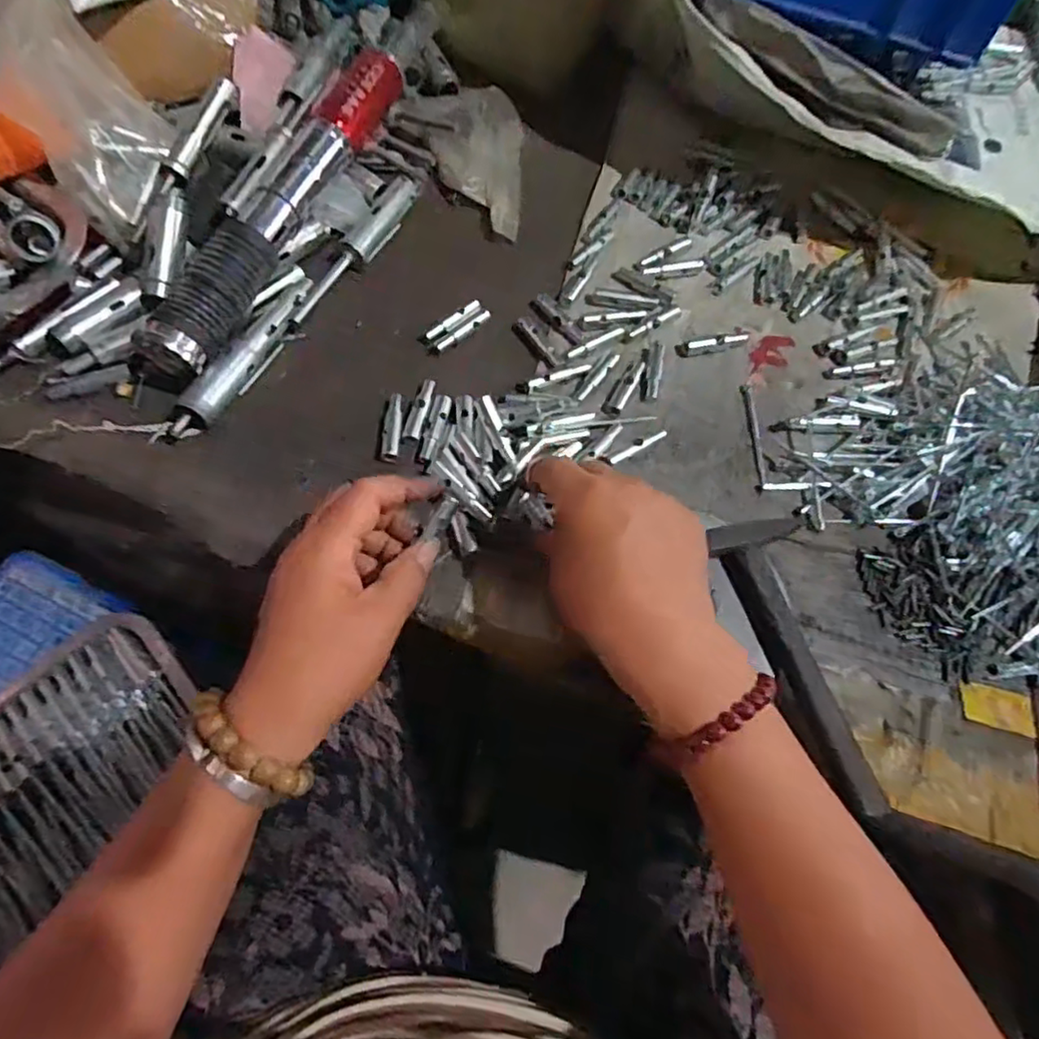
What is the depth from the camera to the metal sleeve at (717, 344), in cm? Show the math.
Opposite edges: (675, 351), (749, 336)
Actual size parallel to the image plane: about 5.8 cm
Size in the image = sqrt((749 - 675)^2 + (351 - 336)^2) = 76 px
Focal length: about 650 px
Depth = focal length * actual size / size in the image = 650 * 5.8 / 76 = 49.6 cm
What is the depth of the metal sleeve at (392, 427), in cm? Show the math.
Opposite edges: (395, 393), (388, 461)
Actual size parallel to the image plane: about 4.6 cm
Size in the image = sqrt((395 - 388)^2 + (461 - 393)^2) = 68 px
Depth = focal length * actual size / size in the image = 650 * 4.6 / 68 = 44.0 cm
